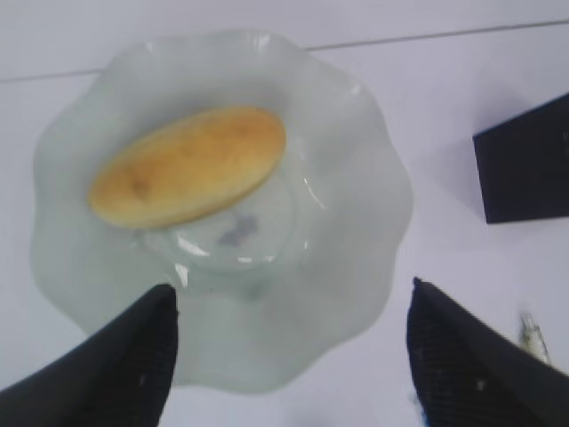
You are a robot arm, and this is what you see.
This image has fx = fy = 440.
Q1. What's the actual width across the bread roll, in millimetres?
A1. About 54 millimeters.

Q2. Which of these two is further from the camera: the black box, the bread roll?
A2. The black box.

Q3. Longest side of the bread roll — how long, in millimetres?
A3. About 115 millimeters.

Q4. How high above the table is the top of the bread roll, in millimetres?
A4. About 67 millimeters.

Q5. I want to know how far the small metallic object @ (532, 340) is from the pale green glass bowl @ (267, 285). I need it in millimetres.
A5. About 195 millimeters.

